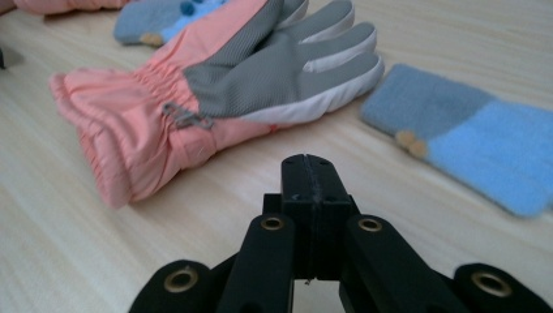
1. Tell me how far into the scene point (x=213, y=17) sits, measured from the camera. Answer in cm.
Around 18.3 centimetres
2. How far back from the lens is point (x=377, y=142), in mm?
Around 178 millimetres
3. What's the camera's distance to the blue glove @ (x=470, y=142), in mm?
Around 164 millimetres
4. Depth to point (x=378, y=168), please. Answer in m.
Around 0.168 metres
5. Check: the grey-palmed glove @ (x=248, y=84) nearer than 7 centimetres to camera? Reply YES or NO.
NO
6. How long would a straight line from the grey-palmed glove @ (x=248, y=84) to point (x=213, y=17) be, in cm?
Around 6.0 centimetres
